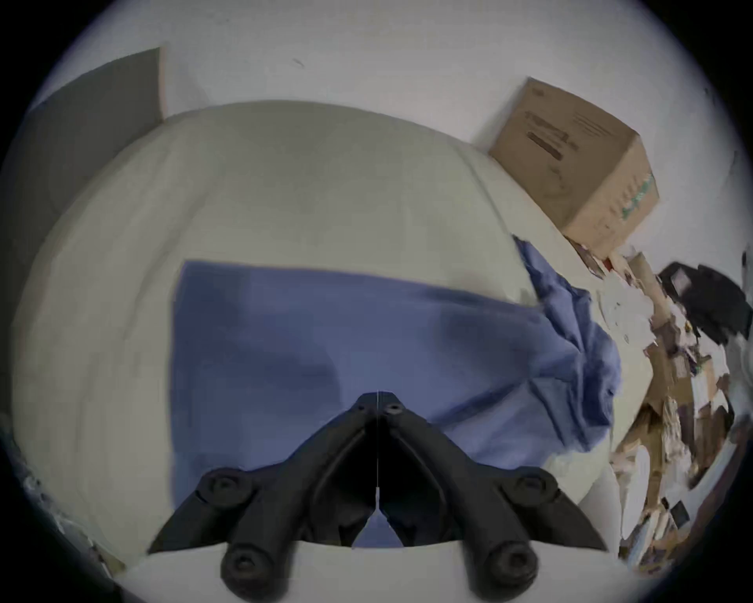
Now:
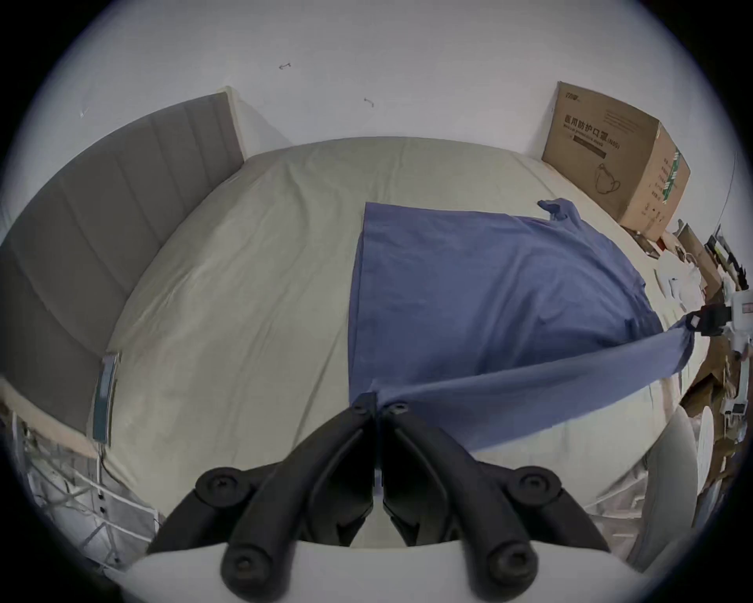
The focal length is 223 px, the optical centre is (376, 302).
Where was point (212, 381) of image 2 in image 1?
out of view
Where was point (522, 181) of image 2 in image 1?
[447, 161]
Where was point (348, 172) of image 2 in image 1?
[230, 135]
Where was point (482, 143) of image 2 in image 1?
[420, 123]
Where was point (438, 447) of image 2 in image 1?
on the gripper
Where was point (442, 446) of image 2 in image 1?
on the gripper
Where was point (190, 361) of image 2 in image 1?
out of view
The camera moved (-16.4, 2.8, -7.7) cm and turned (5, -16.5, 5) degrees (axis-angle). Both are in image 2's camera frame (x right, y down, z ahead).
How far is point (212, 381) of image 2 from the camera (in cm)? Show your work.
Match in image 1: out of view, so can't triangulate
Depth ≈ 20.5 cm
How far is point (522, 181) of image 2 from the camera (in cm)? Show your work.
Match in image 1: (447, 161)
Lens distortion: too large to triangulate
Depth ≈ 52.6 cm
